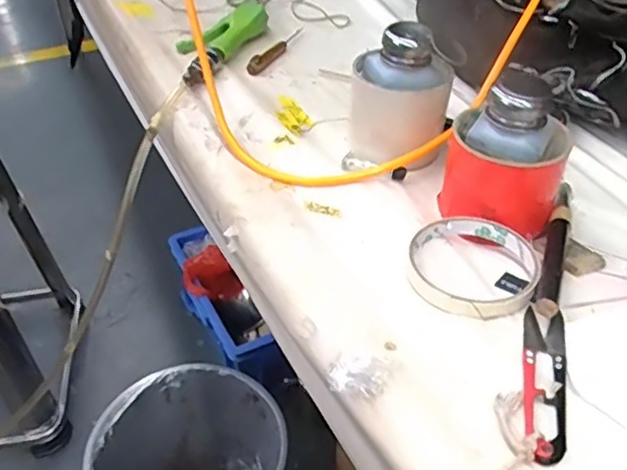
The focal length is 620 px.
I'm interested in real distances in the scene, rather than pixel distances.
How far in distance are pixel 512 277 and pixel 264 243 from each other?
171mm

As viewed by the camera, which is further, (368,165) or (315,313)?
(368,165)

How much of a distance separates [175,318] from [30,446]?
375 mm

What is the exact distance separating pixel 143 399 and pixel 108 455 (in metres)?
0.09

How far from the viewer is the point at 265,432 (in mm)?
1003

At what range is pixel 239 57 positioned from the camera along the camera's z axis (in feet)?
2.18

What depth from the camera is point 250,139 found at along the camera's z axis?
0.55 m

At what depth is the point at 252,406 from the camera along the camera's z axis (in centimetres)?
97.0

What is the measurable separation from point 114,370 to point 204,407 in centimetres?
41.0

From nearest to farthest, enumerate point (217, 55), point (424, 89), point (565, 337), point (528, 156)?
1. point (565, 337)
2. point (528, 156)
3. point (424, 89)
4. point (217, 55)

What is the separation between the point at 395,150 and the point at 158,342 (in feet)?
3.22

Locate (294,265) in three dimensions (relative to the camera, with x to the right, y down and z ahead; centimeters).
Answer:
(-1.3, 2.0, 42.1)

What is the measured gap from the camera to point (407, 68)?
0.49m

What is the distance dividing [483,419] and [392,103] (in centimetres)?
26.1

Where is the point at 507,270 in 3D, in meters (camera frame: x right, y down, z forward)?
(0.130, 0.024, 0.416)

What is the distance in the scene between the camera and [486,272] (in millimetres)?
415

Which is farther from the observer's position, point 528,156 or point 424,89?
point 424,89

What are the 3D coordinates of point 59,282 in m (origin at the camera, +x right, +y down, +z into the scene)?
(-0.554, 0.103, 1.356)

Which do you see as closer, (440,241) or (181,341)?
(440,241)

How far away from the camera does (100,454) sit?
2.825 feet

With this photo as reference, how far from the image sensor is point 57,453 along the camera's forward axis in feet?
3.84

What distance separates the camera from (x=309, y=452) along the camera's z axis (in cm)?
109.4

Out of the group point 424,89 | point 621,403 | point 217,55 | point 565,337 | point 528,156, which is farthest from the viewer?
point 217,55
